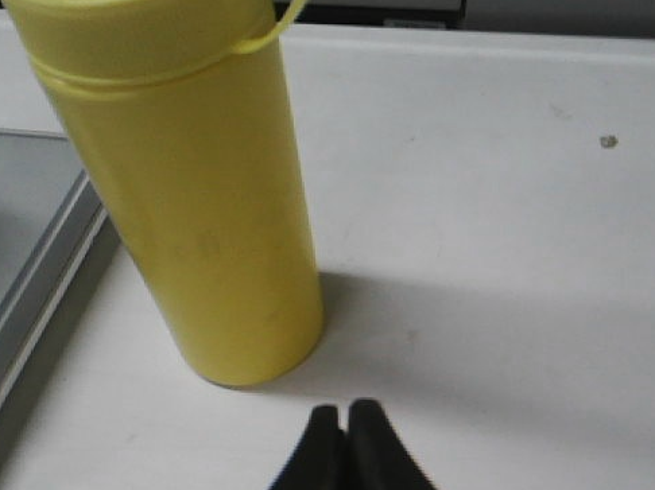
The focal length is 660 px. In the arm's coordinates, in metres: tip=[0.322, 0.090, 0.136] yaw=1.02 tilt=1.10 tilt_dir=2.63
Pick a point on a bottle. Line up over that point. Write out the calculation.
Bottle: pixel (155, 59)
Spot straight below the gripper: below the image
Offset right in the image ≈ -0.043 m
Offset up in the image ≈ 0.081 m
Image right, in the arm's axes = (cos(yaw), sin(yaw)) = (cos(1.02), sin(1.02)) = (0.523, 0.852)
Image up, in the arm's axes = (-sin(yaw), cos(yaw)) = (-0.852, 0.523)
Move = offset right · image right + offset up · image up = -0.043 · (0.523, 0.852) + 0.081 · (-0.852, 0.523) = (-0.092, 0.006) m
Target = tip + move = (0.322, 0.090) + (-0.092, 0.006) = (0.230, 0.096) m
Length of the move = √((-0.092)² + 0.006²) = 0.092 m
Lined up before the move (within 0.02 m)? 0.092 ≥ 0.02, so no
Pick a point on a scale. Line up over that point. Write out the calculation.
Scale: pixel (12, 214)
Spot straight below the gripper: below the image
Offset right in the image ≈ -0.151 m
Offset up in the image ≈ 0.154 m
Image right, in the arm's axes = (cos(yaw), sin(yaw)) = (cos(1.02), sin(1.02)) = (0.523, 0.852)
Image up, in the arm's axes = (-sin(yaw), cos(yaw)) = (-0.852, 0.523)
Move = offset right · image right + offset up · image up = -0.151 · (0.523, 0.852) + 0.154 · (-0.852, 0.523) = (-0.210, -0.048) m
Target = tip + move = (0.322, 0.090) + (-0.210, -0.048) = (0.112, 0.042) m
Length of the move = √((-0.210)² + (-0.048)²) = 0.215 m
Lined up before the move (within 0.02 m)? 0.215 ≥ 0.02, so no
